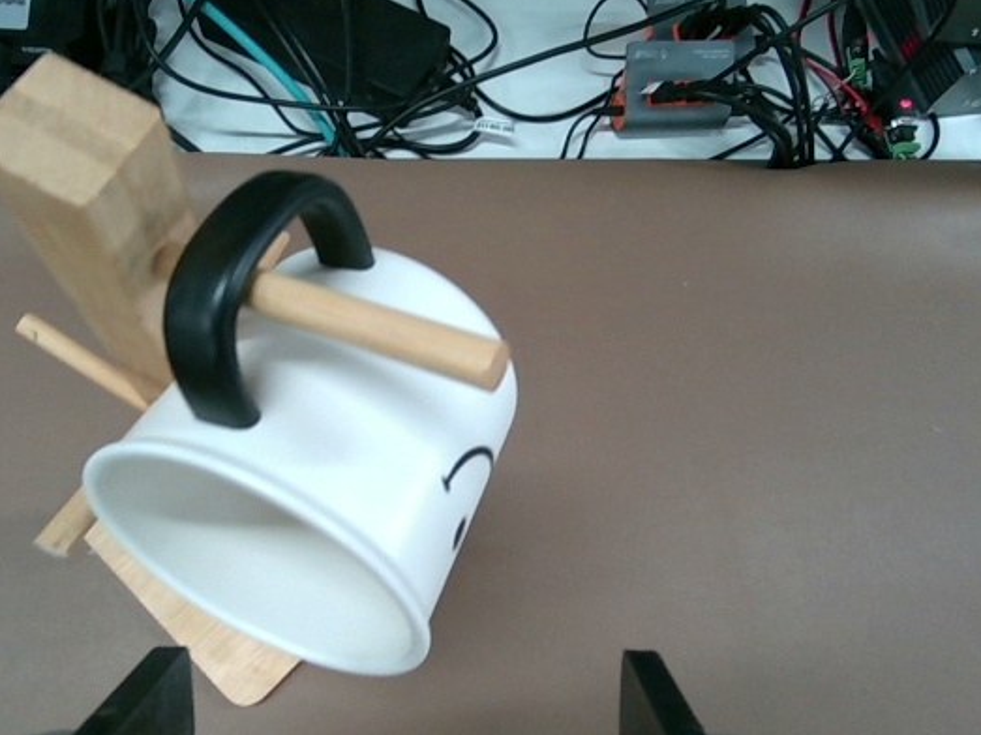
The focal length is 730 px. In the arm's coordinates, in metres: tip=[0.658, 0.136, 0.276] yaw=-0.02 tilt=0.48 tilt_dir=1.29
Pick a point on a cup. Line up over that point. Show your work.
Cup: pixel (299, 486)
Going straight down, the gripper lands at: (374, 698)
Offset right in the picture ≈ -0.025 m
Offset up in the picture ≈ 0.041 m
Picture right, in the arm's axes = (cos(yaw), sin(yaw)) = (cos(-0.02), sin(-0.02)) = (1.000, -0.020)
Picture up, in the arm's axes = (-sin(yaw), cos(yaw)) = (0.020, 1.000)
Move = offset right * picture right + offset up * picture up = -0.025 * (1.000, -0.020) + 0.041 * (0.020, 1.000) = (-0.024, 0.042) m
Target = tip + move = (0.658, 0.136) + (-0.024, 0.042) = (0.634, 0.178) m
Length of the move = sqrt((-0.024)^2 + 0.042^2) = 0.048 m
Lined up before the move (within 0.02 m)? 0.048 >= 0.02, so no
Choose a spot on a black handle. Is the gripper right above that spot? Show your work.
Black handle: pixel (207, 289)
Going straight down, the gripper lands at: (374, 698)
Offset right in the picture ≈ -0.043 m
Offset up in the picture ≈ 0.073 m
Picture right, in the arm's axes = (cos(yaw), sin(yaw)) = (cos(-0.02), sin(-0.02)) = (1.000, -0.020)
Picture up, in the arm's axes = (-sin(yaw), cos(yaw)) = (0.020, 1.000)
Move = offset right * picture right + offset up * picture up = -0.043 * (1.000, -0.020) + 0.073 * (0.020, 1.000) = (-0.042, 0.074) m
Target = tip + move = (0.658, 0.136) + (-0.042, 0.074) = (0.616, 0.210) m
Length of the move = sqrt((-0.042)^2 + 0.074^2) = 0.085 m
Lined up (within 0.02 m)? 0.085 >= 0.02, so no
